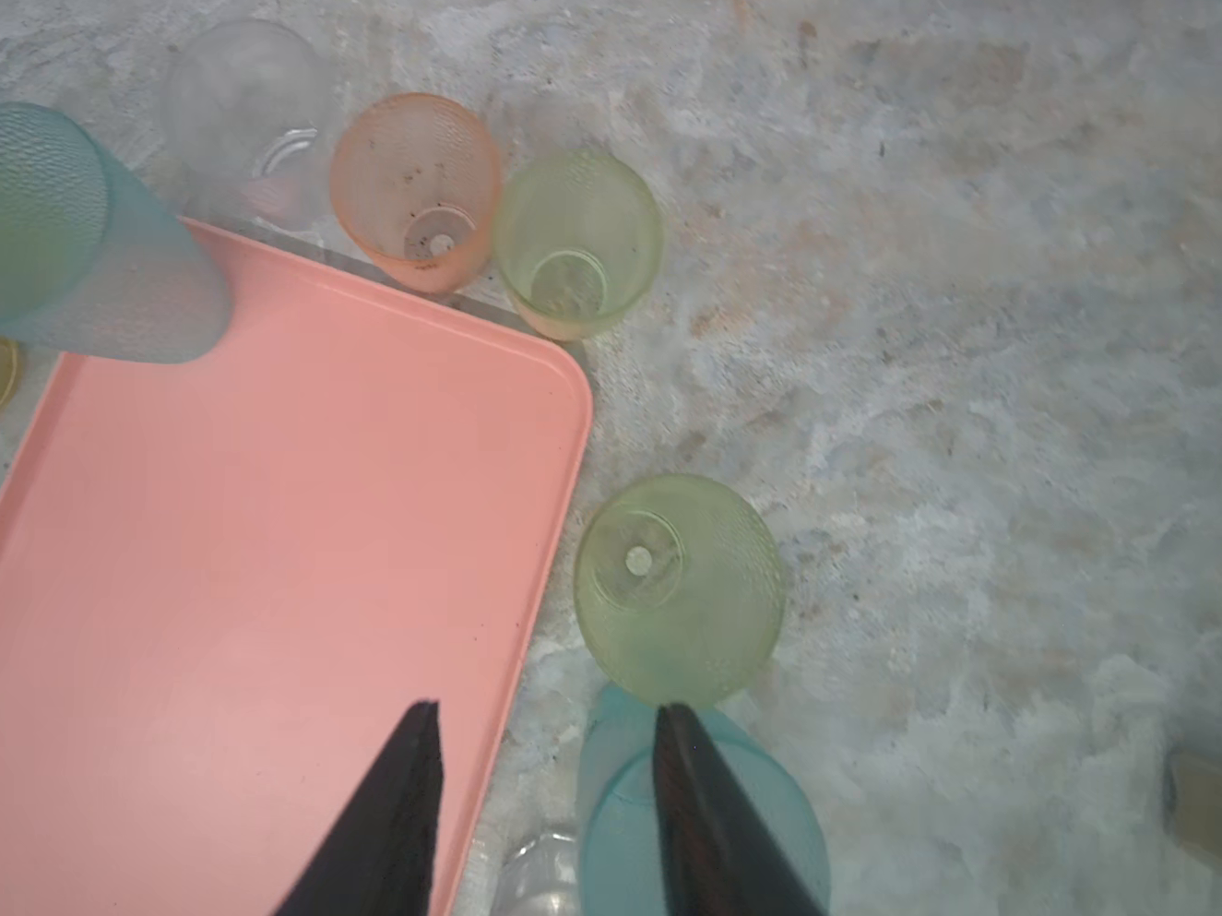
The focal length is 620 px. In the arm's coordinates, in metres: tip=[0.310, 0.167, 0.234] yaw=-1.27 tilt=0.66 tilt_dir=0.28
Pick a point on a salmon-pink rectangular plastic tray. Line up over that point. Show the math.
Salmon-pink rectangular plastic tray: pixel (266, 548)
Going straight down, the gripper lands at: (534, 582)
Offset right in the picture: about -0.135 m
Offset up in the picture: about 0.016 m
Picture right, in the arm's axes = (cos(yaw), sin(yaw)) = (cos(-1.27), sin(-1.27)) = (0.296, -0.955)
Picture up, in the arm's axes = (-sin(yaw), cos(yaw)) = (0.955, 0.296)
Move = offset right * picture right + offset up * picture up = -0.135 * (0.296, -0.955) + 0.016 * (0.955, 0.296) = (-0.025, 0.134) m
Target = tip + move = (0.310, 0.167) + (-0.025, 0.134) = (0.285, 0.301) m
Distance to move = sqrt((-0.025)^2 + 0.134^2) = 0.136 m
Lined up before moving (within 0.02 m)? 0.136 >= 0.02, so no
